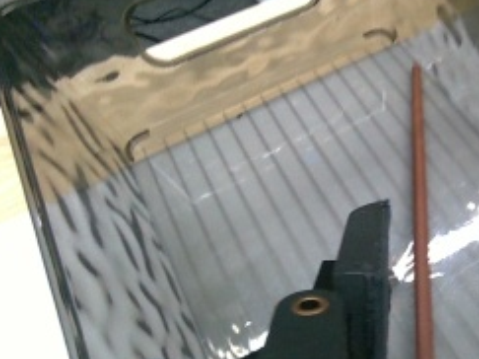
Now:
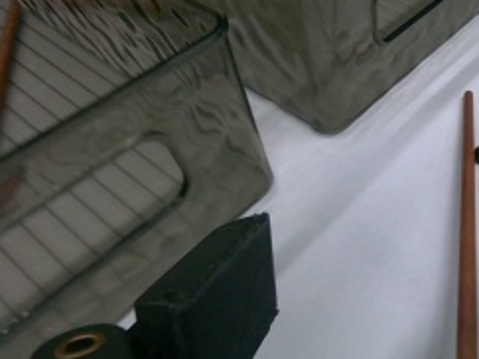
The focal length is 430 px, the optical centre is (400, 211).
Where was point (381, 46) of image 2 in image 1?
out of view
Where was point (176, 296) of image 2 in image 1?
on the gripper
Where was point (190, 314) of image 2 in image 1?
on the gripper
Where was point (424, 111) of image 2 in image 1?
out of view
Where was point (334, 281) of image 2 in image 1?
out of view
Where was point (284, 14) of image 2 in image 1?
out of view
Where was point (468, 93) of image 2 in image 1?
out of view
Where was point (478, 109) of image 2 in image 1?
out of view
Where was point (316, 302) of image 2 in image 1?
out of view
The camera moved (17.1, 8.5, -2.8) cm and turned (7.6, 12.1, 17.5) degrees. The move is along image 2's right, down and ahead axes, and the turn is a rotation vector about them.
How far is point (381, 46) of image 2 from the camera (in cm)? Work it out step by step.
Same point in image 1: out of view, so can't triangulate
Depth by eye ≈ 19.4 cm
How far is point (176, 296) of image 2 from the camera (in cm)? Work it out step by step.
Same point in image 1: it moves with the camera, so can't triangulate
Depth by eye ≈ 6.6 cm
